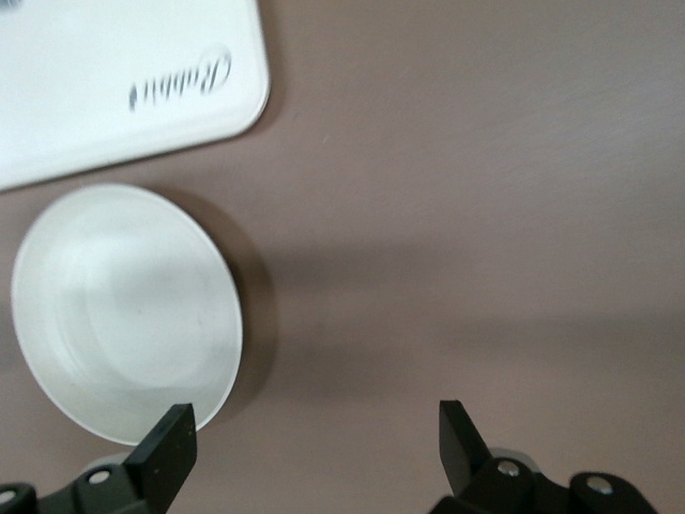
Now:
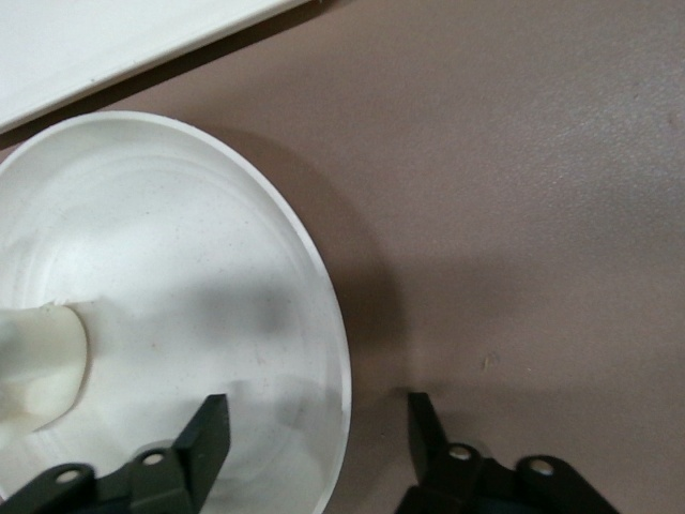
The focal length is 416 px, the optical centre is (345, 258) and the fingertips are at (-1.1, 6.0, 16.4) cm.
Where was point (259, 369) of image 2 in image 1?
[199, 328]
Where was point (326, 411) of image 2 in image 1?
[233, 350]
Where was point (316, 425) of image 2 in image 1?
[228, 357]
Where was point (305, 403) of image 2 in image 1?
[224, 346]
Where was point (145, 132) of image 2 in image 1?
[125, 195]
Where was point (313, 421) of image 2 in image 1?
[227, 355]
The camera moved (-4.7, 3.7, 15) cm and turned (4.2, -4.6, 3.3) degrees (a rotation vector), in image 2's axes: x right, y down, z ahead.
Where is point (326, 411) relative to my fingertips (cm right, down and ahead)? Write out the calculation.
Match in image 1: (233, 350)
Lens distortion: small
Corrected for the turn = (233, 350) rotated by (-4.2, 4.6, -3.3) degrees = (273, 386)
Shift in x = 273 - 326 = -53 px
Pixels from centre = 273 - 345 = -72 px
Depth = (focal length * move right - pixels from centre * move ahead) / shift = (416 * (-4.7) - (-72) * 15) / (-53) = (-1955.2 - (-1080)) / (-53) = -875.2 / (-53) = 16.5 cm
Right of the camera = (x - centre x) * depth / focal length = (326 - 345) * 16.5 / 416 = -0.8 cm
Down from the camera = (y - centre y) * depth / focal length = (411 - 258) * 16.5 / 416 = 6.1 cm
From the fingertips = (right, down, depth) - fingertips = (-0.8, 6.1, 16.5) - (-1.1, 6.0, 16.4) = (0.3, 0.1, 0.1) cm
Between the fingers? yes
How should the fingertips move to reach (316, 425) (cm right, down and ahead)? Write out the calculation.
Match in image 1: (228, 357)
Lens distortion: small
Corrected for the turn = (228, 357) rotated by (-4.2, 4.6, -3.3) degrees = (268, 393)
Shift in x = 268 - 316 = -48 px
Pixels from centre = 268 - 345 = -77 px
Depth = (focal length * move right - pixels from centre * move ahead) / shift = (416 * (-4.7) - (-77) * 15) / (-48) = (-1955.2 - (-1155)) / (-48) = -800.2 / (-48) = 16.7 cm
Right of the camera = (x - centre x) * depth / focal length = (316 - 345) * 16.7 / 416 = -1.2 cm
Down from the camera = (y - centre y) * depth / focal length = (425 - 258) * 16.7 / 416 = 6.7 cm
From the fingertips = (right, down, depth) - fingertips = (-1.2, 6.7, 16.7) - (-1.1, 6.0, 16.4) = (-0.1, 0.7, 0.3) cm
Between the fingers? yes
